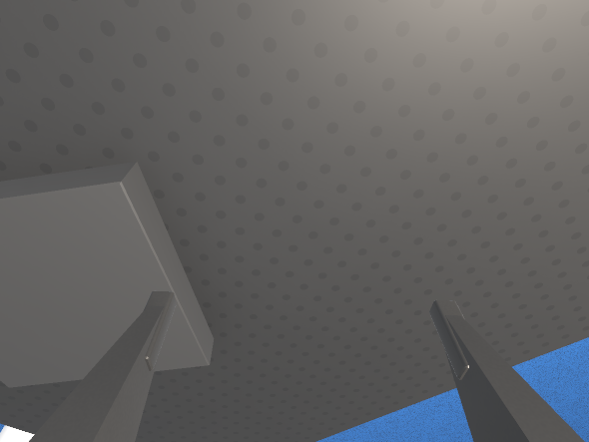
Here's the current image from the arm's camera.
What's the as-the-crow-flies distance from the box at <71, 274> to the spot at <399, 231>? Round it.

19 centimetres

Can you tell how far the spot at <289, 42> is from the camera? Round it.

14 centimetres

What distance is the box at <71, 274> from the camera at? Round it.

18 centimetres

